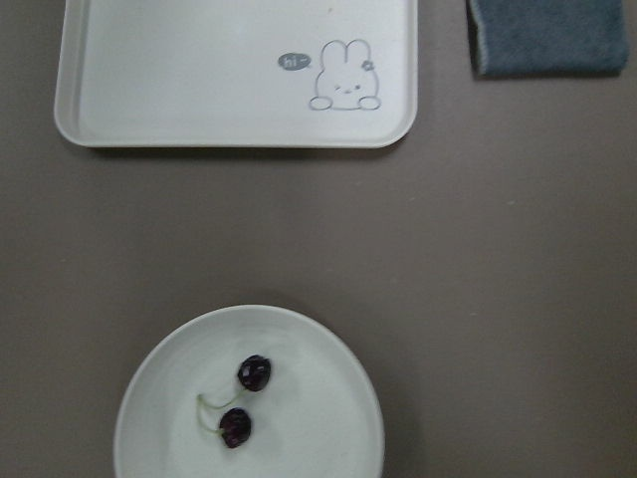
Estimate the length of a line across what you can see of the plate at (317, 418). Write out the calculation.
True size ≈ 18.4 cm
Edges: (126, 391), (373, 391)
Size in pixels = 373 − 126 = 247 px
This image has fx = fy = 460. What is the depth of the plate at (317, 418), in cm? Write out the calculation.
Depth = focal length × true size ÷ size in pixels = 460 × 18.4 ÷ 247 = 34.3 cm
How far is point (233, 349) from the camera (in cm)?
36.5
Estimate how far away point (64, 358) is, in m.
0.376
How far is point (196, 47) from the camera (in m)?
0.403
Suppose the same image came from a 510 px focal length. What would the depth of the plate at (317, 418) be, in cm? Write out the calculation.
Depth = focal length × true size ÷ size in pixels = 510 × 18.4 ÷ 247 = 38.0 cm
